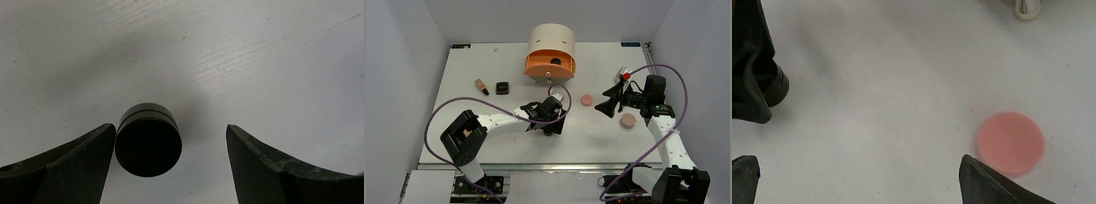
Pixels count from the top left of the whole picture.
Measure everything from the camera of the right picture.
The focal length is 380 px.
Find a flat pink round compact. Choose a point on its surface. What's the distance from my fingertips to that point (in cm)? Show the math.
Where the fingertips would meet: at (858, 167), depth ~ 14.9 cm
Flat pink round compact: at (1009, 143), depth ~ 31.8 cm
Ahead = object depth - fingertip depth = 31.8 - 14.9 = 16.9 cm
Right of the fingertips ~ 12.0 cm
Down from the fingertips ~ -0.1 cm
Straight-line distance = sqrt(ahead**2 + right**2 + down**2) = sqrt(16.9**2 + 12.0**2 + (-0.1)**2) = 20.7 cm
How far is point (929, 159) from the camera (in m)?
0.341
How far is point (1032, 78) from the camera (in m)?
0.353
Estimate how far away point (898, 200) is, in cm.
33.2
